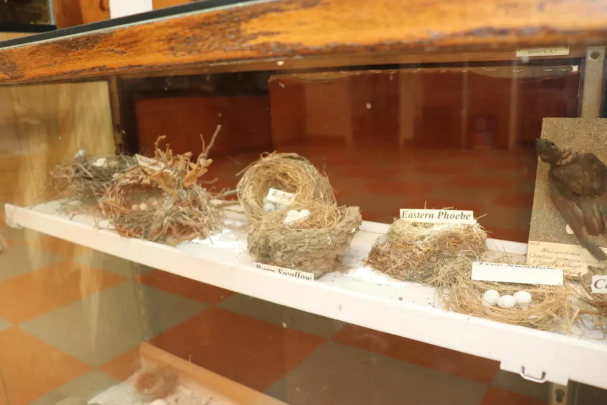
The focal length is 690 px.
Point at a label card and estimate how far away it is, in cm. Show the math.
Pixel: (516, 274)
Edges: (472, 270), (562, 277)
Size in pixels = sqrt((562 - 472)**2 + (277 - 270)**2) = 90 px
Real size ~ 9.8 cm
Distance = focal length * real size / size in pixels = 690 * 9.8 / 90 = 75.1 cm
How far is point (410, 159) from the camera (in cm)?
98.0
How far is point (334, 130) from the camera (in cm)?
104.1
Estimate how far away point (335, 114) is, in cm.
103.2
